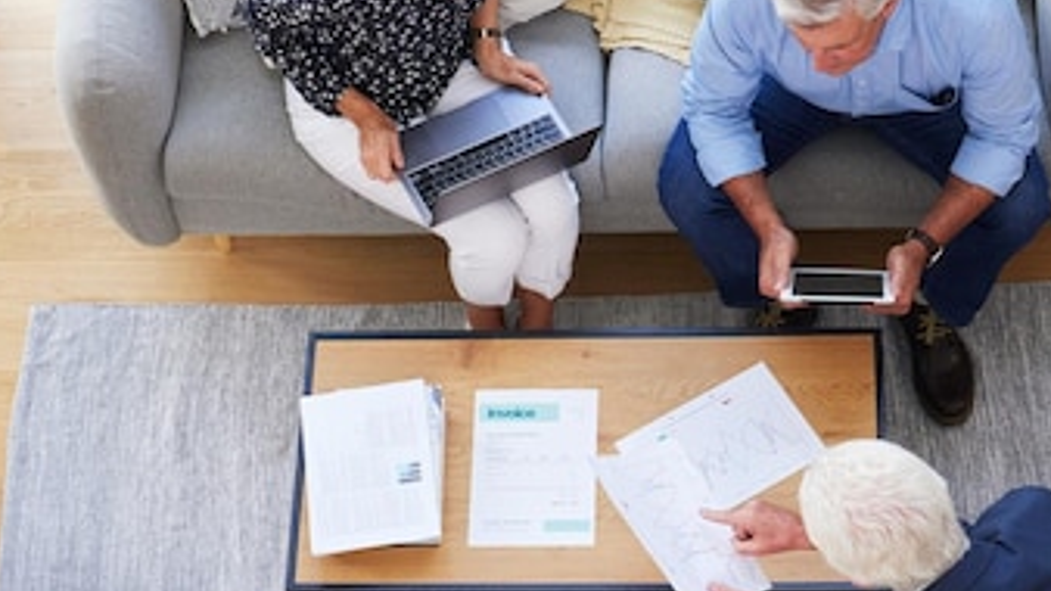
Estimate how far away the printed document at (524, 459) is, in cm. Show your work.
Endpoints: (532, 389), (532, 548)
Actual span ≈ 22.9 cm
Apparent span = 548 - 389 = 159 px
Focal length ≈ 2080 px
Depth = focal length × actual span / apparent span = 2080 × 22.9 / 159 = 299.6 cm
